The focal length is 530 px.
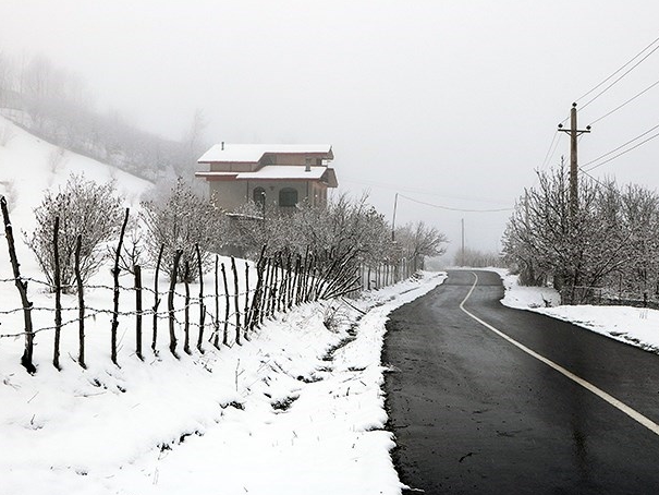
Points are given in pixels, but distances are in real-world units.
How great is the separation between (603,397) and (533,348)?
4.16 metres

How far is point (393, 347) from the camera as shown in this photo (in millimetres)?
11078

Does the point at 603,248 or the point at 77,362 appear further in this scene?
the point at 603,248

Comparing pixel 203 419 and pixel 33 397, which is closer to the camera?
pixel 33 397

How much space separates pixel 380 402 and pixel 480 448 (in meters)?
1.75

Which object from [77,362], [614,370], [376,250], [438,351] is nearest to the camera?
[77,362]

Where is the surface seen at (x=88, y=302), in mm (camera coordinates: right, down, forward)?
(-5180, 1176, 11587)

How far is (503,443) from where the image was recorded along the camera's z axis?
16.4 ft

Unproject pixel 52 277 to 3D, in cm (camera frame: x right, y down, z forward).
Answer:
(-695, 74, 1353)

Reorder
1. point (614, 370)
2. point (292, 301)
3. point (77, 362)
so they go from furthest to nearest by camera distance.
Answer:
point (292, 301) → point (614, 370) → point (77, 362)

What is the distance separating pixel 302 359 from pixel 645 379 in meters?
5.59

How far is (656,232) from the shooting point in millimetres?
23154

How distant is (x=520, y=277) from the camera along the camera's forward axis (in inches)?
1918

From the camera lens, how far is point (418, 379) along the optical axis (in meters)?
7.91

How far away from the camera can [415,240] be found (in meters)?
68.8

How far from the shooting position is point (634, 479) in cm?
400

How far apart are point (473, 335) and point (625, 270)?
13179 mm

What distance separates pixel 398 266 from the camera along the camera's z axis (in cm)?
5188

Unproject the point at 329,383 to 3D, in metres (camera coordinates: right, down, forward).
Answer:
(0.00, 2.08, 8.20)

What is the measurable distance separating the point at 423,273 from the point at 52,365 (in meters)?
68.0

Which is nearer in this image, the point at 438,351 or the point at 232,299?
the point at 438,351

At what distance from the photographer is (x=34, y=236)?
535 inches

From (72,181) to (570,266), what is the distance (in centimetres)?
2043
